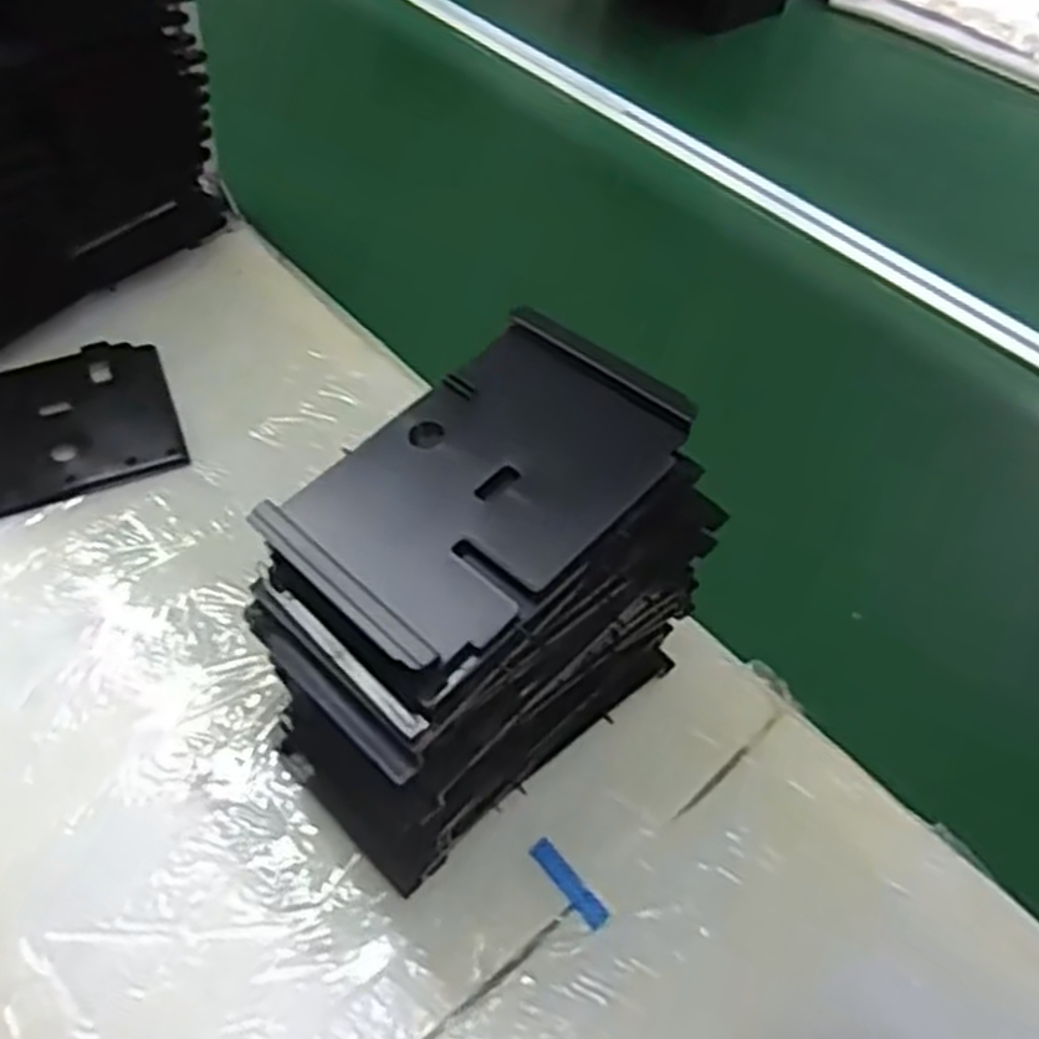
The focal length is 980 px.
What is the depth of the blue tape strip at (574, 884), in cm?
50.2
